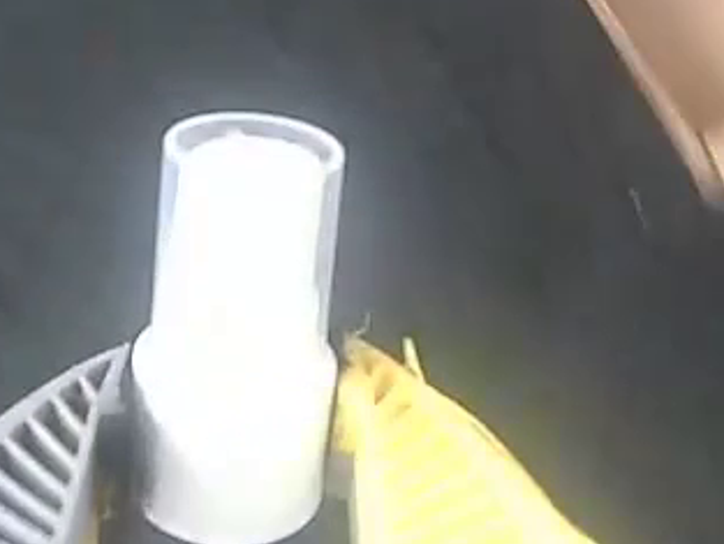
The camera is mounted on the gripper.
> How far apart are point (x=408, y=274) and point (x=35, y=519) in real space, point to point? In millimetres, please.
199 millimetres
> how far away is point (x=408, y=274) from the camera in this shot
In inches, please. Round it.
12 inches
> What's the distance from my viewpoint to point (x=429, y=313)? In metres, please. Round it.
0.29 metres
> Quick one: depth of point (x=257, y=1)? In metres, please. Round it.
0.30 metres
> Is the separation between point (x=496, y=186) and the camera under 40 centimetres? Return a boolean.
True
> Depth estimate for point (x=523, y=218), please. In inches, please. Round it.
11 inches
